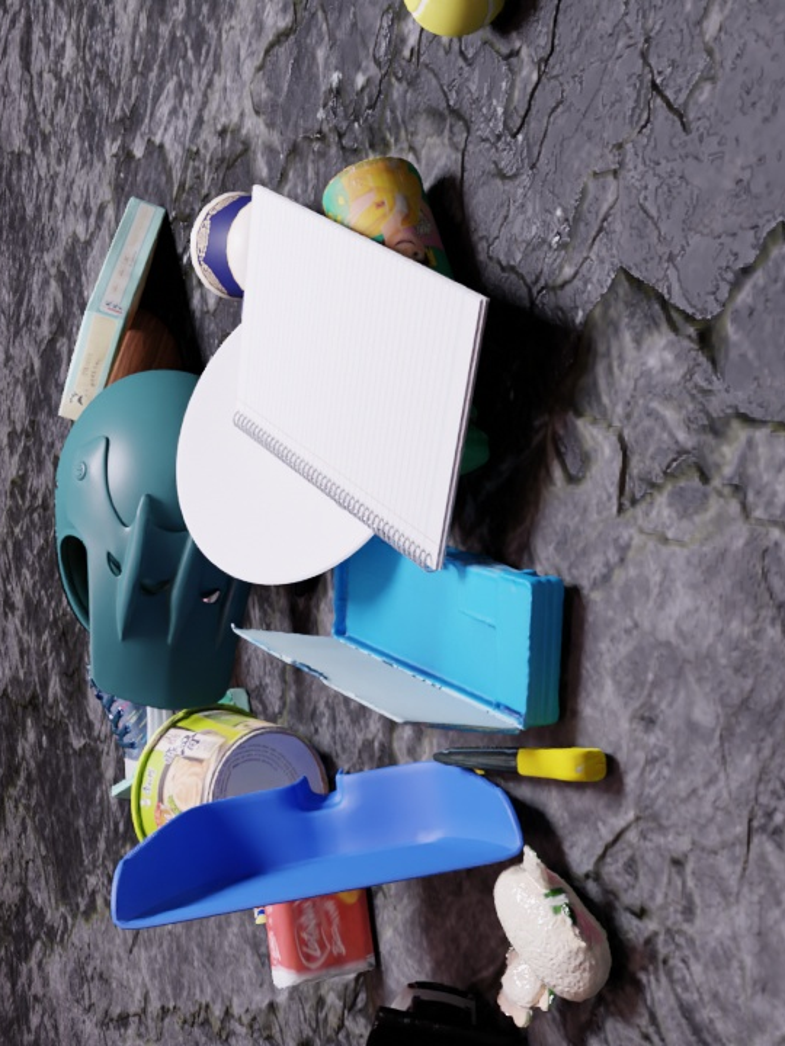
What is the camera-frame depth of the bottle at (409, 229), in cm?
85.8
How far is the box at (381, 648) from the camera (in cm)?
85.7
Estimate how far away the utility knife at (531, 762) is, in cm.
81.3
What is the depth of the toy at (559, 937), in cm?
76.2
